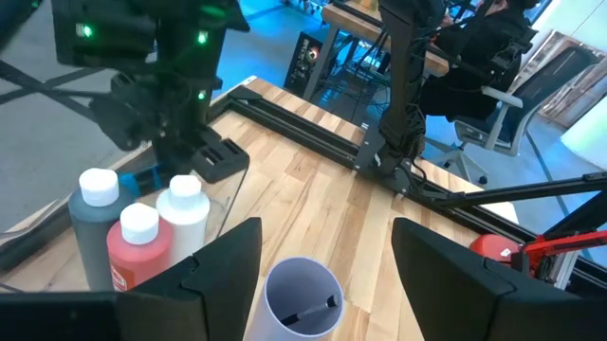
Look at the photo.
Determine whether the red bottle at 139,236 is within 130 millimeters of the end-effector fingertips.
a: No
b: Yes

a

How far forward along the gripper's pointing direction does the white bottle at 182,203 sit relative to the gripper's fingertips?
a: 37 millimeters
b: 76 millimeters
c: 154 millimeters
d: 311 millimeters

c

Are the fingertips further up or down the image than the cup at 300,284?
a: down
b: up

b

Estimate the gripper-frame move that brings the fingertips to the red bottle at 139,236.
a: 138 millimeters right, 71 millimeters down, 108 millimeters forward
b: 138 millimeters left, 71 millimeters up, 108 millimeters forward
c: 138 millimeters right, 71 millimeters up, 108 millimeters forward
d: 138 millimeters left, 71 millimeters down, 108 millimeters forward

d

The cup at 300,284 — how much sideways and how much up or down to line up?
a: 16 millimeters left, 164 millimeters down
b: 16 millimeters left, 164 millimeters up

a

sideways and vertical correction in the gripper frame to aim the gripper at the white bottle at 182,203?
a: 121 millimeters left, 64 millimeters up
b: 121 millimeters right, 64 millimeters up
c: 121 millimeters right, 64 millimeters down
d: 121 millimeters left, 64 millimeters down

d

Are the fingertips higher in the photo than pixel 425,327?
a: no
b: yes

b

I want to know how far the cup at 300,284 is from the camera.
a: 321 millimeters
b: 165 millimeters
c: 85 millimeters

a

